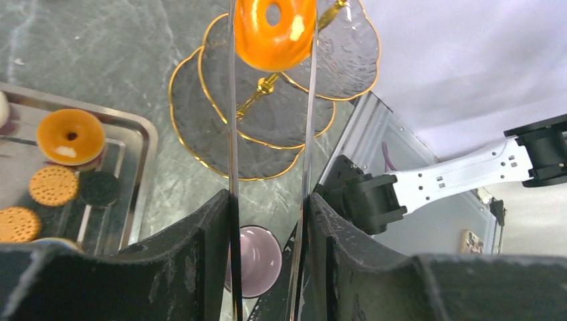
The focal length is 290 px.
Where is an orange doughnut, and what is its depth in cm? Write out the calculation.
Location: (272, 47)
Endpoints: (235, 36), (312, 36)
Apparent size = 312 - 235 = 77 px
Physical size: about 4.1 cm
Distance = focal length * physical size / apparent size = 290 * 4.1 / 77 = 15.4 cm
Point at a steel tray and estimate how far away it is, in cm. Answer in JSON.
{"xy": [103, 229], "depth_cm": 36.8}
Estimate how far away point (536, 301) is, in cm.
3.1
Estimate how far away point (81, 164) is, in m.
0.35
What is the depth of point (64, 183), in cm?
34.9
